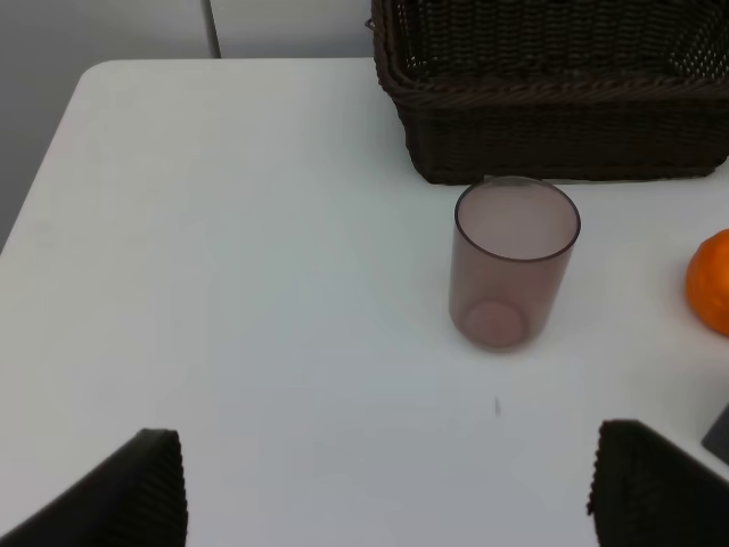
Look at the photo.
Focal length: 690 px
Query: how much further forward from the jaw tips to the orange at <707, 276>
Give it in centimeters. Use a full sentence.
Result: The fingertips would come level with the orange at <707, 276> after a forward move of 29.6 centimeters.
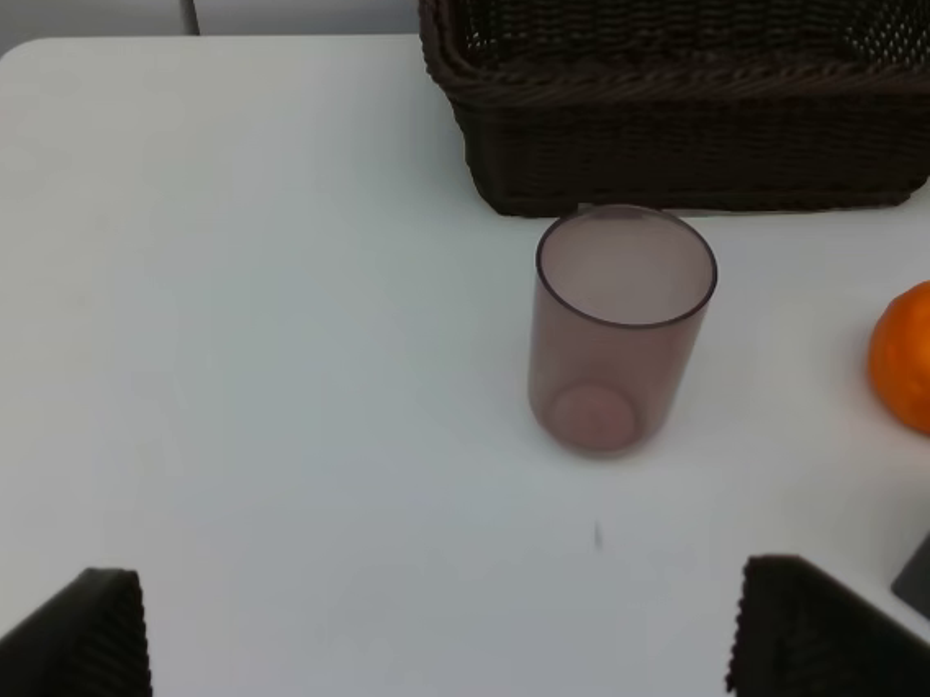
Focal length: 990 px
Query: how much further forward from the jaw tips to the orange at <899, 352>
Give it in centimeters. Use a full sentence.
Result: The fingertips would come level with the orange at <899, 352> after a forward move of 29.5 centimeters.
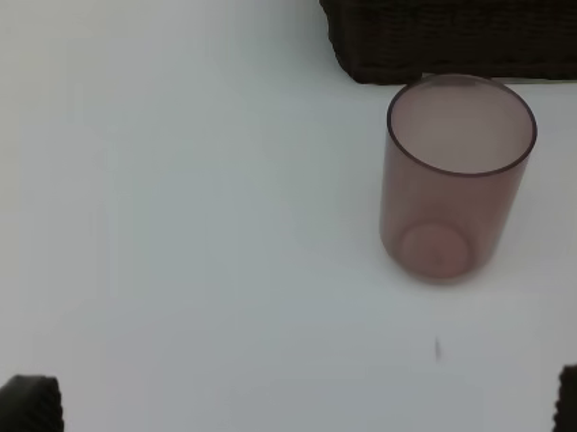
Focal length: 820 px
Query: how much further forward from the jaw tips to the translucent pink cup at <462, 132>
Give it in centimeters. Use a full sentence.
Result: The fingertips would come level with the translucent pink cup at <462, 132> after a forward move of 28.4 centimeters.
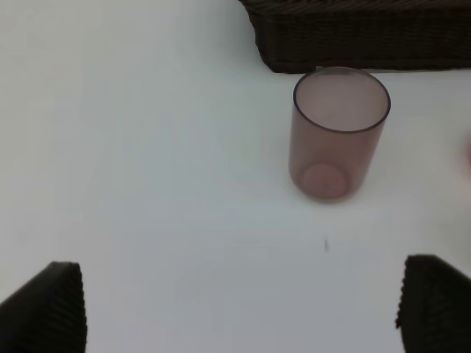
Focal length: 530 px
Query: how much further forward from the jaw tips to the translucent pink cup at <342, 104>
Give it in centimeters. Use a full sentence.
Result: The fingertips would come level with the translucent pink cup at <342, 104> after a forward move of 28.4 centimeters.
